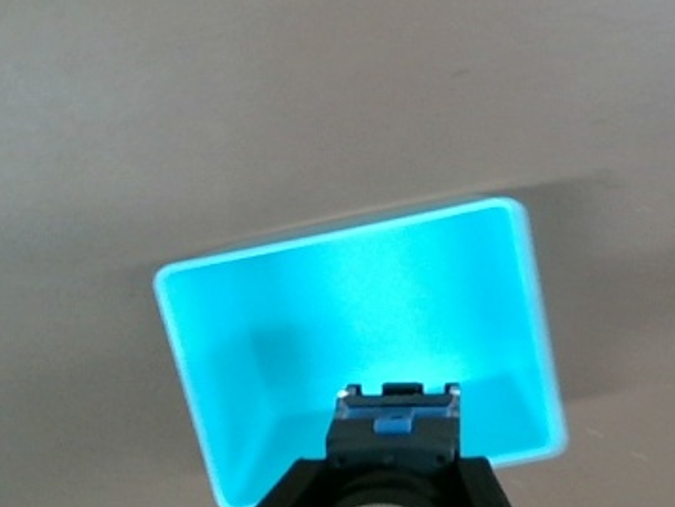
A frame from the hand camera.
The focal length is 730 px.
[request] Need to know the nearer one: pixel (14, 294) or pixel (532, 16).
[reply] Pixel (532, 16).
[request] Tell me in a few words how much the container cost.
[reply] Can't tell from the photo.
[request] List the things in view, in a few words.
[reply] Blue bin, black gripper, grey-brown surface
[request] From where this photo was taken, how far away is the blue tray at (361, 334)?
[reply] 0.357 m.
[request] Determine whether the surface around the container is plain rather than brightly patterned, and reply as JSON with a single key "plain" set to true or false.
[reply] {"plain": true}
